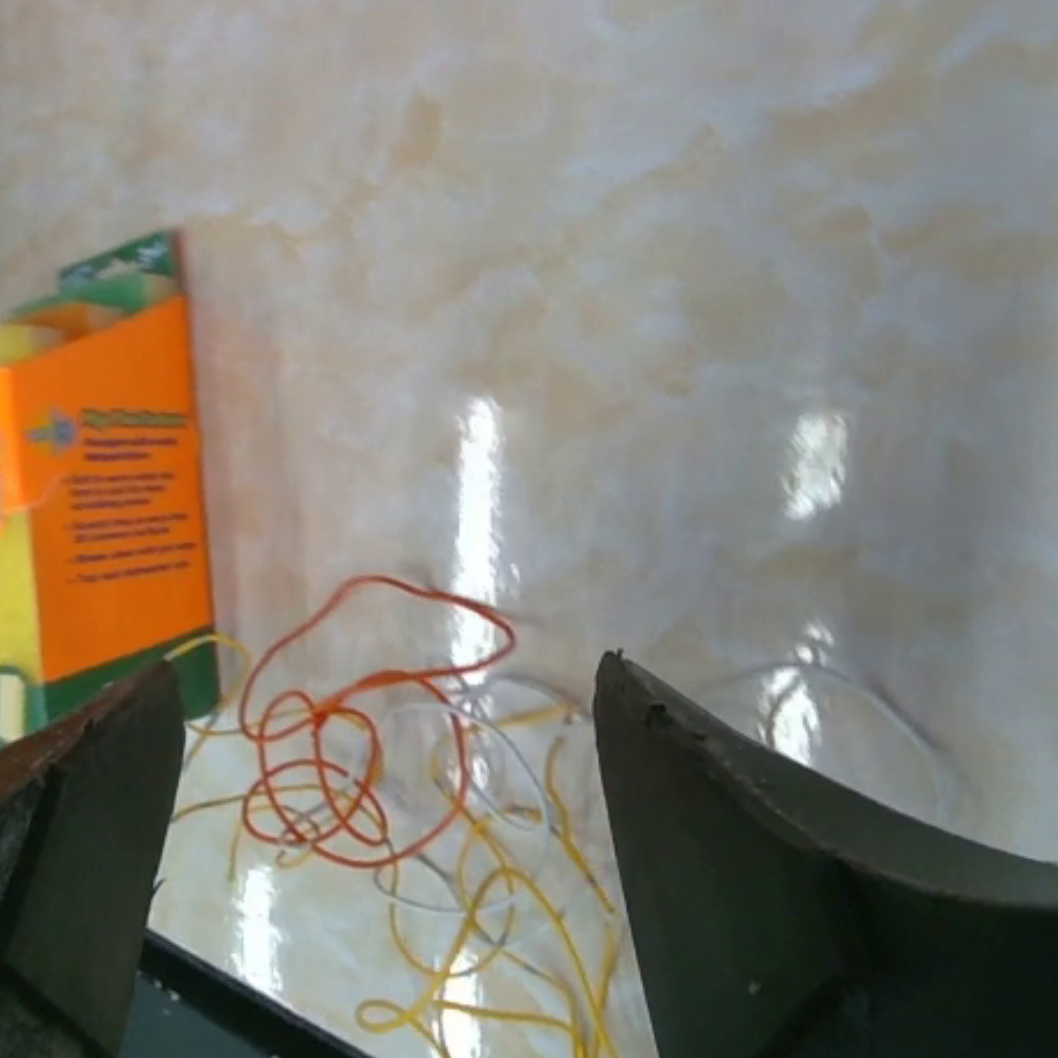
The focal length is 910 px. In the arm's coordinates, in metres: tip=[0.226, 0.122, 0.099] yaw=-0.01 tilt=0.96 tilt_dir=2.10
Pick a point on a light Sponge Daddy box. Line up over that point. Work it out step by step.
Light Sponge Daddy box: at (49, 458)
Where the gripper would land: (614, 610)
Error right in the image ≈ -0.144 m
Error up in the image ≈ 0.037 m
Image right, in the arm's axes = (cos(yaw), sin(yaw)) = (cos(-0.01), sin(-0.01)) = (1.000, -0.010)
Image up, in the arm's axes = (-sin(yaw), cos(yaw)) = (0.010, 1.000)
Move = error right × image right + error up × image up = -0.144 × (1.000, -0.010) + 0.037 × (0.010, 1.000) = (-0.144, 0.038) m
Goal = tip + move = (0.226, 0.122) + (-0.144, 0.038) = (0.082, 0.160) m
Distance to move = √((-0.144)² + 0.038²) = 0.149 m
Lined up before the move (within 0.02 m)? 0.149 ≥ 0.02, so no
